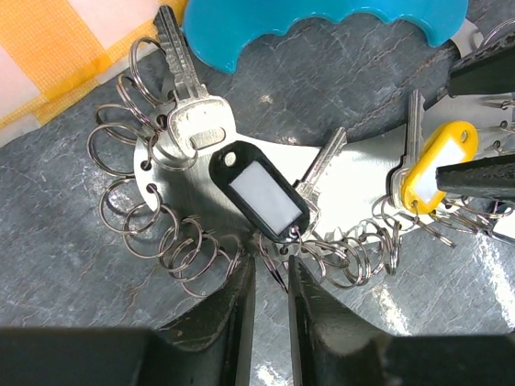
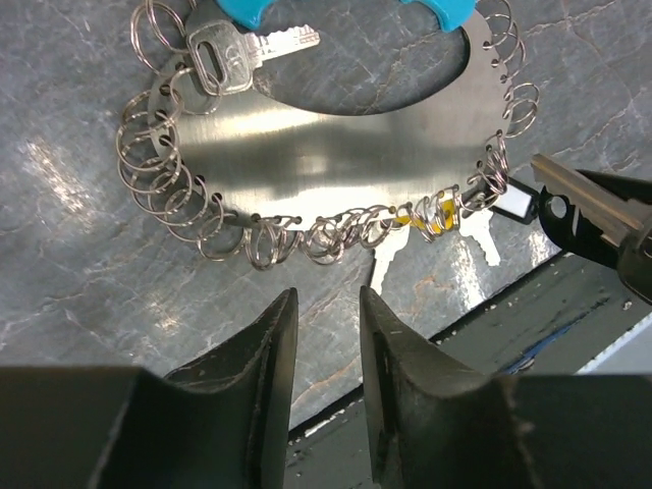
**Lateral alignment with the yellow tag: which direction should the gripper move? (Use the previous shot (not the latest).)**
Right

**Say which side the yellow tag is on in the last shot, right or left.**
Right

